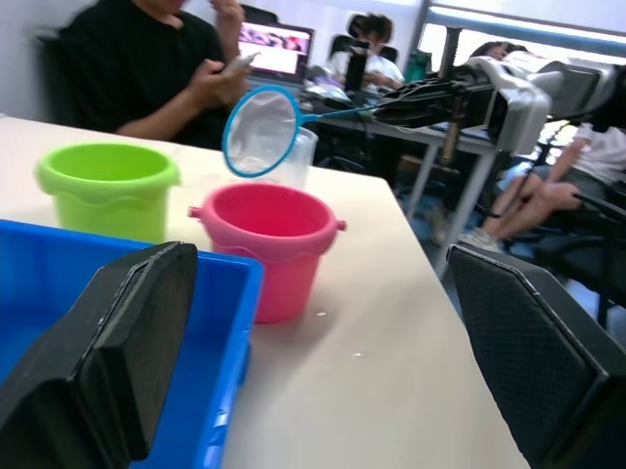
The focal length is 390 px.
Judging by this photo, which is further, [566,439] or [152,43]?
[152,43]

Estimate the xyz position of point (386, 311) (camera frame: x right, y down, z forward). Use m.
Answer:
(0.069, 0.072, 0.353)

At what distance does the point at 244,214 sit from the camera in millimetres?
328

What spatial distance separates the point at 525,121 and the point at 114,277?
30.3 centimetres

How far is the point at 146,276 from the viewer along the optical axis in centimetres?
6.7

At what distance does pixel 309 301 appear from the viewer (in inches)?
13.69

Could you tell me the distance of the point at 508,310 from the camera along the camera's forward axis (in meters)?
0.071

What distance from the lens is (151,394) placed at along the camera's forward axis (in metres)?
0.064

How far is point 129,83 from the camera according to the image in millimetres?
869

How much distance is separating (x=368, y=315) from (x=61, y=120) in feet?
2.917

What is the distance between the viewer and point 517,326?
0.223 feet

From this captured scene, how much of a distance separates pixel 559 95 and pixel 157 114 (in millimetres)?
787

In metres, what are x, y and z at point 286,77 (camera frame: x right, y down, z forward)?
(-0.094, -0.556, 1.366)

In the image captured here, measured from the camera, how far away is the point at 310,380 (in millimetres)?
267

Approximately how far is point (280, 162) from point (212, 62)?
0.687 m

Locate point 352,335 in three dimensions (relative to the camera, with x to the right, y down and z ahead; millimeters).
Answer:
(33, 85, 319)

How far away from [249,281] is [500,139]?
22.7 centimetres

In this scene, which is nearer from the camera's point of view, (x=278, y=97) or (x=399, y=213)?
(x=278, y=97)

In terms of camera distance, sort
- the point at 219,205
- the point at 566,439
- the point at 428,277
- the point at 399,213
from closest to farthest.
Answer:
the point at 566,439 → the point at 219,205 → the point at 428,277 → the point at 399,213

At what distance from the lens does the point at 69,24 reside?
81.3 cm

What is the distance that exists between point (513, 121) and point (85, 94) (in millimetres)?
885

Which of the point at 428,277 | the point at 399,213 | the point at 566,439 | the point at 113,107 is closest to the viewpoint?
the point at 566,439
